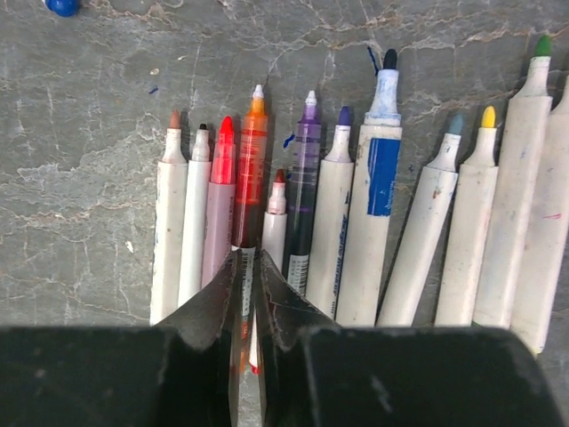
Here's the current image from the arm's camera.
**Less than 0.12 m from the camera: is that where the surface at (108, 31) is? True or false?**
false

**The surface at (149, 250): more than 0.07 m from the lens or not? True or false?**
true

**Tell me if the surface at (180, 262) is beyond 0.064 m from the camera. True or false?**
true

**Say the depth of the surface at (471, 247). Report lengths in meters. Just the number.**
0.148

